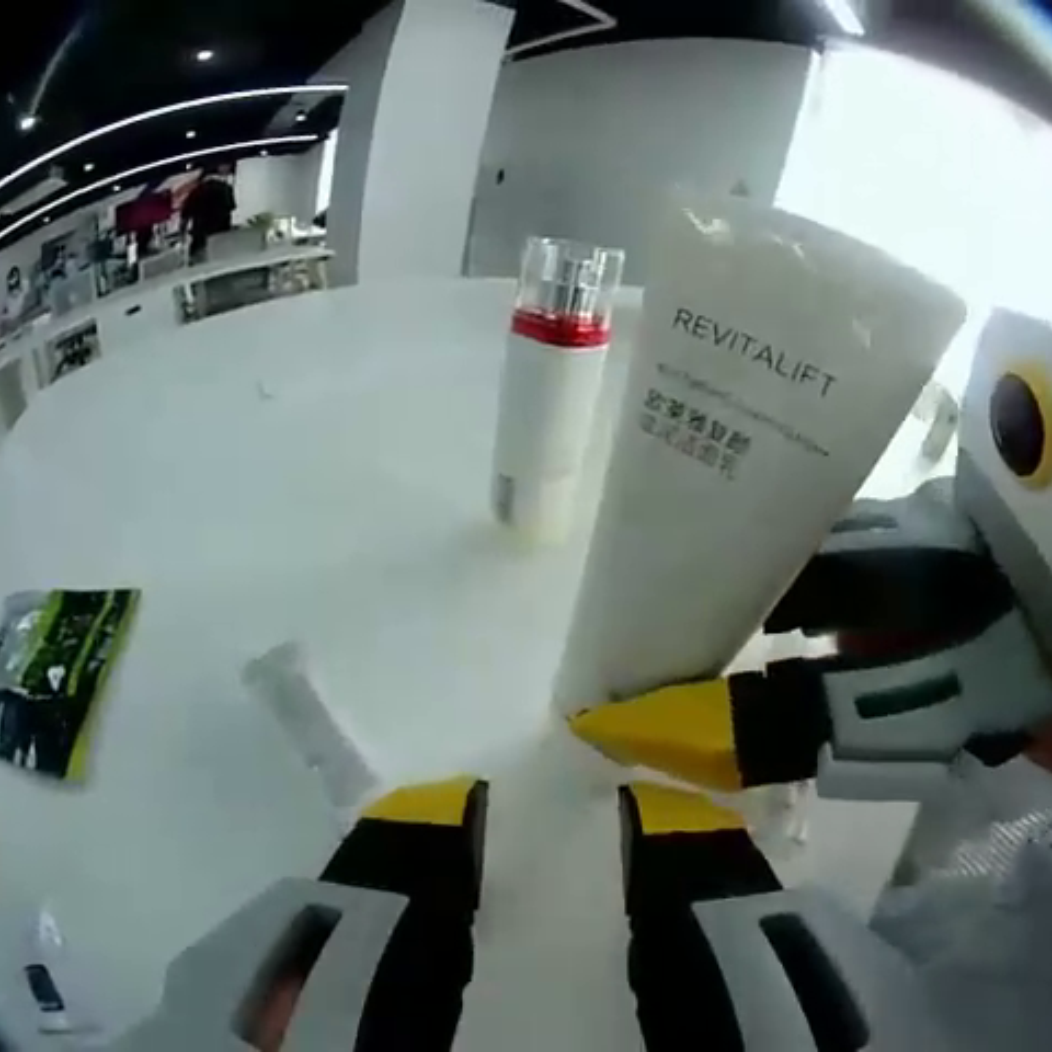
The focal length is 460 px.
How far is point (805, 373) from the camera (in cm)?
6.1
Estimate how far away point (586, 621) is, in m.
0.128
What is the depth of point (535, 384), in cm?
19.9
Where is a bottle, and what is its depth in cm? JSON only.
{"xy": [559, 338], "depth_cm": 18.4}
